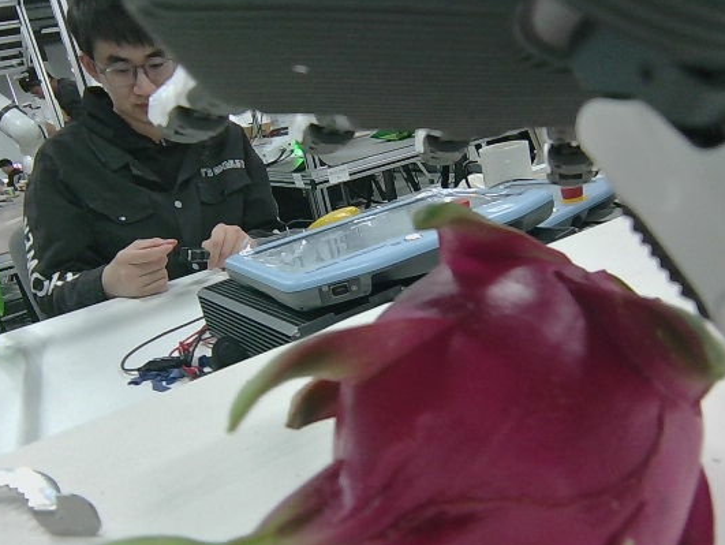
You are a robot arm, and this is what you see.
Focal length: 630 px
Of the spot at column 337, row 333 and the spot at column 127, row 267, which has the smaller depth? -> spot at column 337, row 333
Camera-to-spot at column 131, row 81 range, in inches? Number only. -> 47.7
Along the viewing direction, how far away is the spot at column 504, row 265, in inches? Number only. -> 6.8
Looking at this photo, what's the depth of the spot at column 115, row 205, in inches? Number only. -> 49.6
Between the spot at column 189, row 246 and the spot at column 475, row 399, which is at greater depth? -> spot at column 189, row 246
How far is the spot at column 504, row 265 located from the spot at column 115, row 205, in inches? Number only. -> 47.8
